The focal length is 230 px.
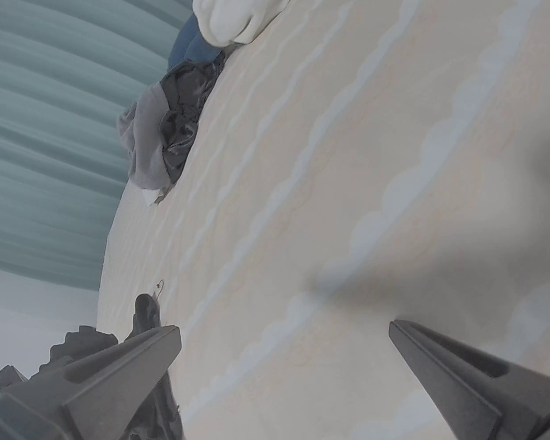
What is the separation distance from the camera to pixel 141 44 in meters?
1.056

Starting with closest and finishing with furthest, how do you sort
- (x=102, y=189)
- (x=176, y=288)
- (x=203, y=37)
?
(x=176, y=288) → (x=203, y=37) → (x=102, y=189)

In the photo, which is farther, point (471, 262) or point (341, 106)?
point (341, 106)

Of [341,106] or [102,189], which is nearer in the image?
[341,106]

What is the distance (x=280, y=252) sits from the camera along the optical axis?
0.156 m

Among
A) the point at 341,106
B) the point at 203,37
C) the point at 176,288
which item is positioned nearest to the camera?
the point at 341,106

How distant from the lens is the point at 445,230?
3.28 inches

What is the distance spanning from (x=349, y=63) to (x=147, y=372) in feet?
0.702

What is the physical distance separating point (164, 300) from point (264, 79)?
0.324m

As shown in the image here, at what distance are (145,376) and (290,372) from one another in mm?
89

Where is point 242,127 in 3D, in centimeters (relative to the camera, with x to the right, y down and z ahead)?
(-3.7, -10.5, 24.9)

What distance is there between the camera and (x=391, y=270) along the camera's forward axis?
0.321 feet

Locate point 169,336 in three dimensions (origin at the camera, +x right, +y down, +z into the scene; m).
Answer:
(-0.042, 0.047, 0.083)

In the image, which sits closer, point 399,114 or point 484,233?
point 484,233

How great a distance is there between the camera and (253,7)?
0.878 ft

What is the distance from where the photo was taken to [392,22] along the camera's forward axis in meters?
0.122

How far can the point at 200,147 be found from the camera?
34.3cm

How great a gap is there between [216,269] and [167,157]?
257mm

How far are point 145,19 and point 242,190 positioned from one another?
155.9 centimetres

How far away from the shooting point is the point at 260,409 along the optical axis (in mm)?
131

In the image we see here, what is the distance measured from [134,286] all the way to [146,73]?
1389 millimetres

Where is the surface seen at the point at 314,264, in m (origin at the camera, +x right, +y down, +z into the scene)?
(0.023, 0.026, 0.132)

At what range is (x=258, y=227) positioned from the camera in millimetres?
181
